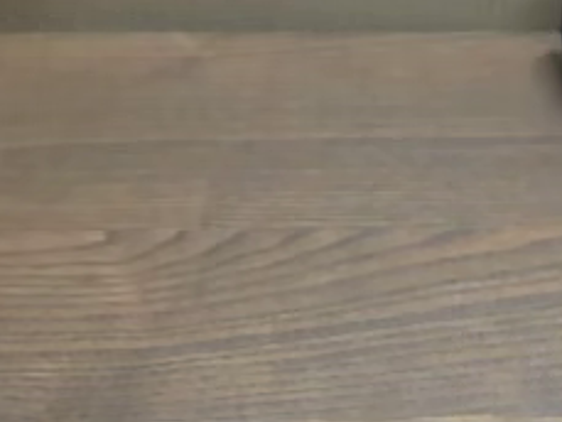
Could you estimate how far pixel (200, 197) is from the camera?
43.5 cm
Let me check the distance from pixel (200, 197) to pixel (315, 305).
10.4 cm
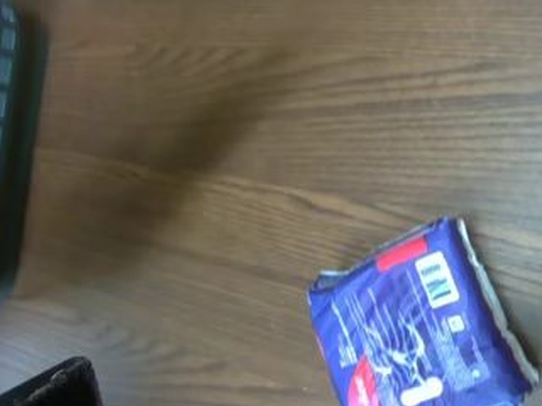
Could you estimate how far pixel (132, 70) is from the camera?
59.4 cm
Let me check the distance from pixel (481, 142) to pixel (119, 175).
37.0 cm
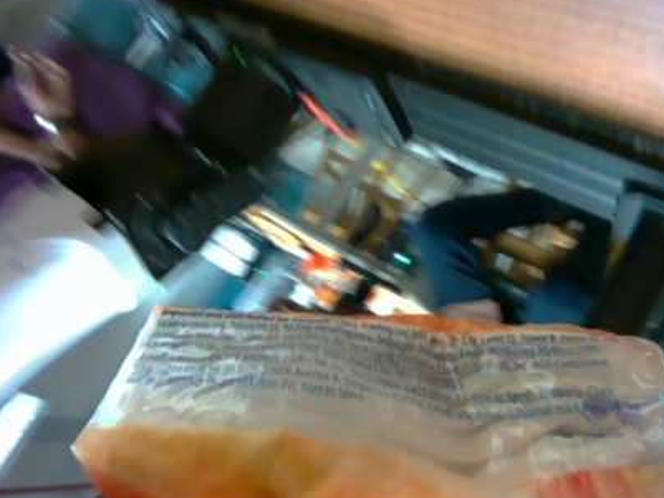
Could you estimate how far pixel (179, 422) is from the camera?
6.7 cm
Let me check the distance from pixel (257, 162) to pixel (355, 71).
9.1 cm
